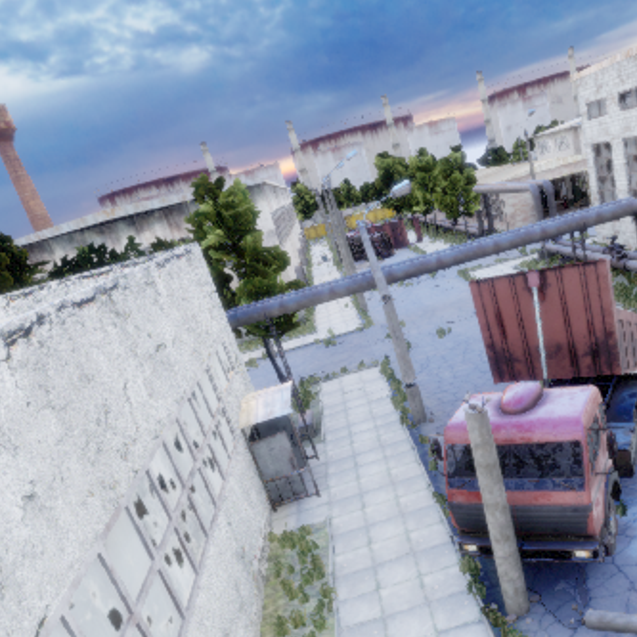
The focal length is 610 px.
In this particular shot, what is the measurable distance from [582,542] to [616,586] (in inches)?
58.8

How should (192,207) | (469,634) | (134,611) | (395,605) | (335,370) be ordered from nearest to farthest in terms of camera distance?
(134,611) < (469,634) < (395,605) < (335,370) < (192,207)

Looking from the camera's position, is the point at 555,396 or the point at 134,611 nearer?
the point at 134,611

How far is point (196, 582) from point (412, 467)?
368 inches

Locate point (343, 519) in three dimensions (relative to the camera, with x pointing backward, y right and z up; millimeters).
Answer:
(-16923, 712, -5734)

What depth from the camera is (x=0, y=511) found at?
661cm

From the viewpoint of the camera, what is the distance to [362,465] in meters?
20.0

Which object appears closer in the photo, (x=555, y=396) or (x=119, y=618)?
(x=555, y=396)

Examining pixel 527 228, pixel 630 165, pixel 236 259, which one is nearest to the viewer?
pixel 527 228

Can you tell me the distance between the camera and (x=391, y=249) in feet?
230

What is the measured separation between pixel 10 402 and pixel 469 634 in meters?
8.73

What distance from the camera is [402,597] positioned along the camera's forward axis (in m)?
12.6

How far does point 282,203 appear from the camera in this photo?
7001cm

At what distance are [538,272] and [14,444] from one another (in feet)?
33.2

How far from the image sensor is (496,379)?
47.7 feet

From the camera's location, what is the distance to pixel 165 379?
43.8 ft

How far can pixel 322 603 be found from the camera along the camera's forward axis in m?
13.2

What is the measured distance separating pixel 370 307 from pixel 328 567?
32.3 m

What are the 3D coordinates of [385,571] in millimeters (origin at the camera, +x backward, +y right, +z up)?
(-13837, 1577, -6034)

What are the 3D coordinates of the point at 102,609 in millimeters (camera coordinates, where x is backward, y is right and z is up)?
(-16277, -5629, -7708)

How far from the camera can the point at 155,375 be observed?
12.8 metres

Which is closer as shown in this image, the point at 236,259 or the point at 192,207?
the point at 236,259

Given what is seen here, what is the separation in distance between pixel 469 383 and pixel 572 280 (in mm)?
12227
